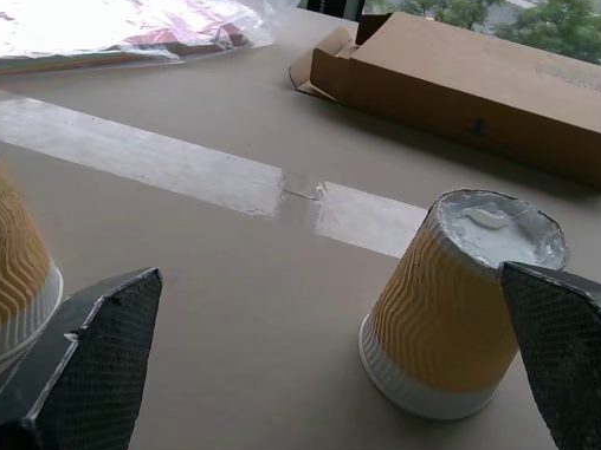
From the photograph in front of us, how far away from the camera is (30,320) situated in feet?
0.617

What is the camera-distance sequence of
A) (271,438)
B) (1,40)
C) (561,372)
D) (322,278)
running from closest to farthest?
(561,372) < (271,438) < (322,278) < (1,40)

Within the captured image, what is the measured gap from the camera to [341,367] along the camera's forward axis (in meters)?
0.207

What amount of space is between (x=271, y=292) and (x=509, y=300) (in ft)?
0.482

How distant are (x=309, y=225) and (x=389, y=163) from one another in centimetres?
9.5

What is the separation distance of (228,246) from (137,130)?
125 mm

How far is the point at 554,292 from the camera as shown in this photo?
0.272ft

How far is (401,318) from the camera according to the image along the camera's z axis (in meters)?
0.186

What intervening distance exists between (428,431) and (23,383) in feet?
0.555

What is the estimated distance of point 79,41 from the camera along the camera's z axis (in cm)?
37.6

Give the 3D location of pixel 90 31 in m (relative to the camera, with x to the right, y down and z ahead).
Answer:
(-0.180, -0.166, 0.394)

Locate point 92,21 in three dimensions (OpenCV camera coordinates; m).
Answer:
(-0.183, -0.180, 0.406)

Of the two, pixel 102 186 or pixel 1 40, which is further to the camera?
pixel 1 40

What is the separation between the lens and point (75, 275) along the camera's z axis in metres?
0.219

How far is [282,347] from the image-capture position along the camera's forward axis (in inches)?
8.29

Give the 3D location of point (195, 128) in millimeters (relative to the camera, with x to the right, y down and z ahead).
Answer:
(-75, -69, 332)

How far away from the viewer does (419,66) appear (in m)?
0.368

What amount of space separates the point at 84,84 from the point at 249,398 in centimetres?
28.4

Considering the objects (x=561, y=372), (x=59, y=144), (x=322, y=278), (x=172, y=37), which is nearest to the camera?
(x=561, y=372)

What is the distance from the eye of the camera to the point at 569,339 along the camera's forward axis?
78 millimetres

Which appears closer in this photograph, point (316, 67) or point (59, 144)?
point (59, 144)

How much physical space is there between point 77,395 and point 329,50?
428mm

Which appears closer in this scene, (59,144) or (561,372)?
(561,372)
